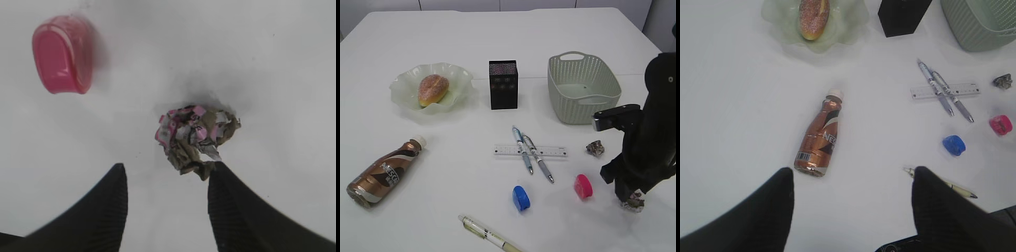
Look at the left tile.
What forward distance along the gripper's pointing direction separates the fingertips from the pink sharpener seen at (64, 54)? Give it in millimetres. The remaining forward travel before the fingers are even with the pink sharpener seen at (64, 54) is 22 mm.
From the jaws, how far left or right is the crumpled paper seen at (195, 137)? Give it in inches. The side-to-side move that centers the gripper on the crumpled paper seen at (195, 137) is 0.7 in right.
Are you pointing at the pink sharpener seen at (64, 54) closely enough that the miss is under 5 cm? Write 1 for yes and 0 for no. 0
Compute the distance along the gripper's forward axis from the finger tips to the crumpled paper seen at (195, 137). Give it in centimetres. The approach depth from the fingertips to the crumpled paper seen at (195, 137) is about 3.8 cm.
